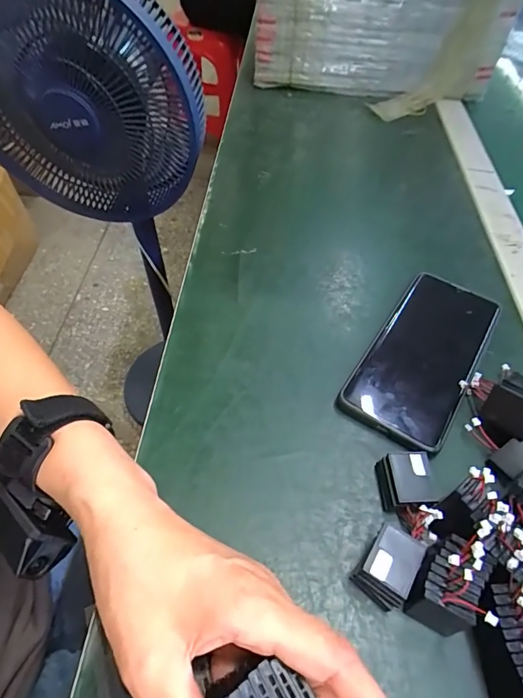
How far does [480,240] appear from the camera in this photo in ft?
1.433

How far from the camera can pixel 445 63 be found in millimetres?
594

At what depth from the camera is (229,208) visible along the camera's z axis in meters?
0.445

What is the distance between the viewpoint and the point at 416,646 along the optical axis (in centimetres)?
22.2

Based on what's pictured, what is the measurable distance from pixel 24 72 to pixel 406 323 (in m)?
0.502

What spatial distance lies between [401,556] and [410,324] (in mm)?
186

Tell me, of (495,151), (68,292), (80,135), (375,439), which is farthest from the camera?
(68,292)

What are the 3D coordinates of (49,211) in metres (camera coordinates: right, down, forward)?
(-0.734, -0.475, 1.463)

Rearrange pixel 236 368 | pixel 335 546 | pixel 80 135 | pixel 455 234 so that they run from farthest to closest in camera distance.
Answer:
pixel 80 135
pixel 455 234
pixel 236 368
pixel 335 546

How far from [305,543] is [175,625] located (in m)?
0.098

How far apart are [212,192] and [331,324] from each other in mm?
216

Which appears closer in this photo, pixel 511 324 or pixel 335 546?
pixel 335 546

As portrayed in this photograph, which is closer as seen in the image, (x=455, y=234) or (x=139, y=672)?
(x=139, y=672)

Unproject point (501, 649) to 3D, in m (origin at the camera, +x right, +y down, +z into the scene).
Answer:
(0.125, 0.156, 0.220)

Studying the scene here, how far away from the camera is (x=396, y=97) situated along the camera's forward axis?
609 millimetres

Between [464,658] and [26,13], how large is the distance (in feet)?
2.127

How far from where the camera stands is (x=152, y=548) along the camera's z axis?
191mm

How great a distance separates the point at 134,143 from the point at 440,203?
37.2 cm

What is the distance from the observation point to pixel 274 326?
0.359 meters

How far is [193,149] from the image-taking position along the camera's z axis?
530 millimetres

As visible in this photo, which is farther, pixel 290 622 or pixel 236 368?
pixel 236 368

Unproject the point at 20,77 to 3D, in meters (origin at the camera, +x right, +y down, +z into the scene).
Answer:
(-0.277, -0.312, 0.487)

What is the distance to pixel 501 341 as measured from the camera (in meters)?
0.346
